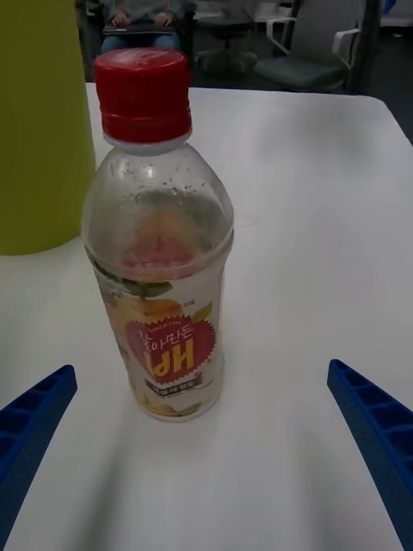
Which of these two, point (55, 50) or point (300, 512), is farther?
point (55, 50)

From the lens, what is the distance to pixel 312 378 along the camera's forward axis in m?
0.253

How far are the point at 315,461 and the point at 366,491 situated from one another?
32 millimetres

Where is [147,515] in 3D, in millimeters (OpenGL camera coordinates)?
(-33, -137, -193)

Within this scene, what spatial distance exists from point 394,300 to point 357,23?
7.886ft

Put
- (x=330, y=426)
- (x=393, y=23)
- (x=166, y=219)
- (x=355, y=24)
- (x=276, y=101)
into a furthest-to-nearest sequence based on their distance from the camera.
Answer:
(x=393, y=23)
(x=355, y=24)
(x=276, y=101)
(x=330, y=426)
(x=166, y=219)

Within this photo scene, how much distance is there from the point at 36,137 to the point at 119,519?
0.285 meters

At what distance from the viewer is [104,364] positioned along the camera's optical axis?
0.261 meters

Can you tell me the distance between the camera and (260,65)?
94.09 inches

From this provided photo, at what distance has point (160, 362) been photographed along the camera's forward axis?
178 mm

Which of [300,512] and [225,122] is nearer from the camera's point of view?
[300,512]

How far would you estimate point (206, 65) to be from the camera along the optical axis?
341.2 centimetres

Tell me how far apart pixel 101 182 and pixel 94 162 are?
26.3 cm

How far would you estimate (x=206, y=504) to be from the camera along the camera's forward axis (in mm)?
197

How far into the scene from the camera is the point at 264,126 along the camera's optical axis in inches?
23.00

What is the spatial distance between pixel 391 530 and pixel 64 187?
360 mm

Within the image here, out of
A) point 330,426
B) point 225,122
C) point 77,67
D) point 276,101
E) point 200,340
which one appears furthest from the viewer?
point 276,101

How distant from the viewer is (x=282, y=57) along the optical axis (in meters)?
2.536

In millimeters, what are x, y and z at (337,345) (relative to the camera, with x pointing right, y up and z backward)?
(107, -55, -273)

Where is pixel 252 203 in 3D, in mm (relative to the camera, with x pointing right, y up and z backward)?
(58, 91, -415)

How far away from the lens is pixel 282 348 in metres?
0.271

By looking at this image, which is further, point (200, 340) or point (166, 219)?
point (200, 340)

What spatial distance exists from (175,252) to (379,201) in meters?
0.378
